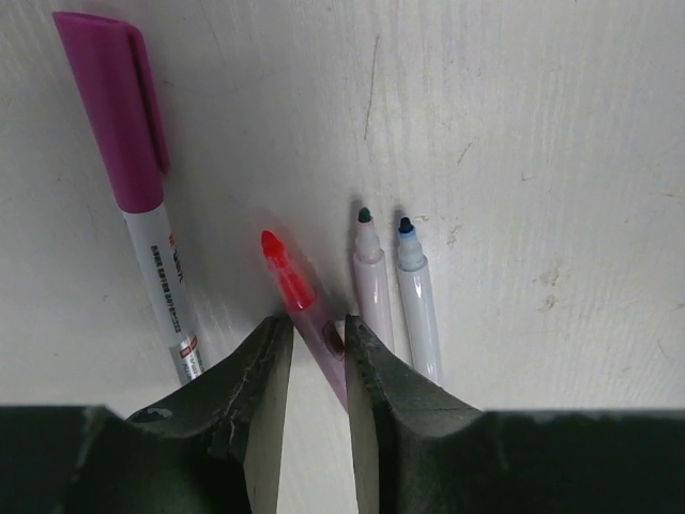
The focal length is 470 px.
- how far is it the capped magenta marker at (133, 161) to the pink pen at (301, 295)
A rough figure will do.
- 6 centimeters.
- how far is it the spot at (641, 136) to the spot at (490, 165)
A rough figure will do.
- 4 centimeters.
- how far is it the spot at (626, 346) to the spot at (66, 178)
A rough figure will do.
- 20 centimeters.
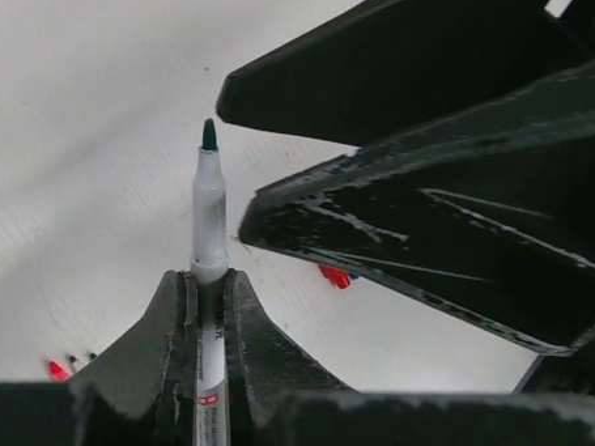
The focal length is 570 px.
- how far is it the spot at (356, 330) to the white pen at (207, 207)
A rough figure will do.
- 28 centimeters.
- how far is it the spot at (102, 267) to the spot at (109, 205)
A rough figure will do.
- 3 centimeters.
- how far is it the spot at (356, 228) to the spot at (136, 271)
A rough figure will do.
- 22 centimeters.
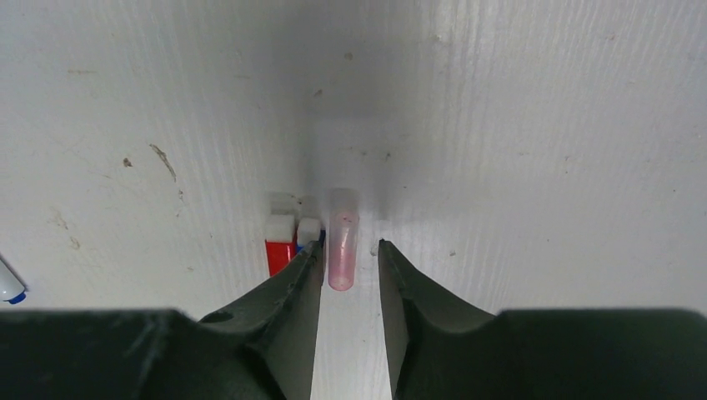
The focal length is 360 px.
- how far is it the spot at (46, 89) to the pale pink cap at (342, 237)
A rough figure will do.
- 13 centimeters.
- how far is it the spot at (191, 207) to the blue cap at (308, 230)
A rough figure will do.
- 5 centimeters.
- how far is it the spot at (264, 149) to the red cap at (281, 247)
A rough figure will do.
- 4 centimeters.
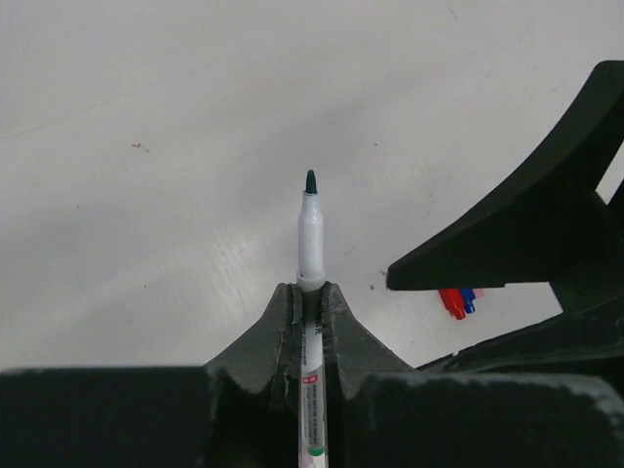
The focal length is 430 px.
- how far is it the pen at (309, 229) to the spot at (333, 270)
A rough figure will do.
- 20 centimeters.
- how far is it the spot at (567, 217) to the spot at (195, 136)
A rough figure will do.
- 24 centimeters.
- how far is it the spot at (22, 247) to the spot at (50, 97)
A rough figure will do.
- 10 centimeters.
